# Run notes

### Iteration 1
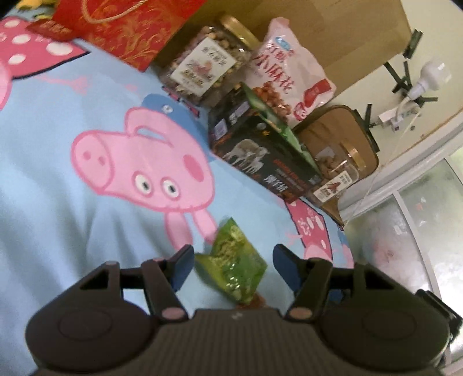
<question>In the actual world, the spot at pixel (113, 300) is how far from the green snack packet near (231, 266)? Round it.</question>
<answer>~0.13m</answer>
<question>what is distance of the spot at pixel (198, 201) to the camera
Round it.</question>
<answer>~0.21m</answer>
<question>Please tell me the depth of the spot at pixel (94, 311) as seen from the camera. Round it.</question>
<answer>~0.05m</answer>

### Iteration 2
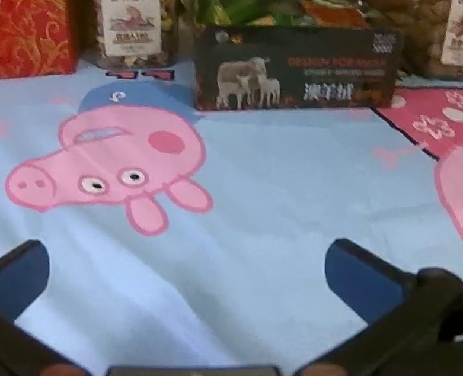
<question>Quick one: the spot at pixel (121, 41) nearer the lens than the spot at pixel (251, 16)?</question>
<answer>No</answer>
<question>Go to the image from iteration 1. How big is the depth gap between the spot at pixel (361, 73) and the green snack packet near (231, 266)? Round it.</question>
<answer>~0.22m</answer>
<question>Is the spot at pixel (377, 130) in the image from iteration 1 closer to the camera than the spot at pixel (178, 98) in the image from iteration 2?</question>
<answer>No</answer>
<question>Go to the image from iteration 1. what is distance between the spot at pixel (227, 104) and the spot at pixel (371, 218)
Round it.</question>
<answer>~0.67m</answer>
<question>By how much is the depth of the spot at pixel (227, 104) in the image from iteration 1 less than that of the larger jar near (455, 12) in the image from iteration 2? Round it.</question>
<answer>0.11m</answer>
